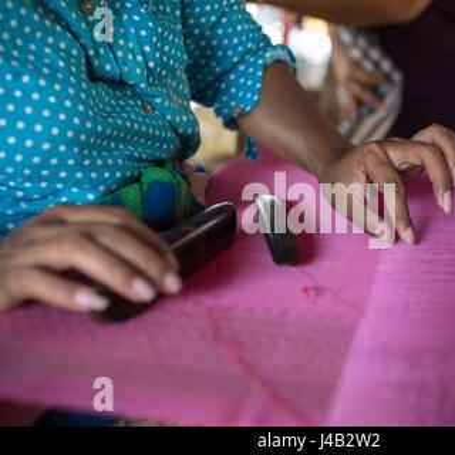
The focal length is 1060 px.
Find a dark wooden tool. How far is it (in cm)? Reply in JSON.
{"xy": [186, 252], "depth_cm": 106.1}
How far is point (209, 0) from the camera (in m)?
1.452
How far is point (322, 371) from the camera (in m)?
0.918
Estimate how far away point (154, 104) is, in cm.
126.6
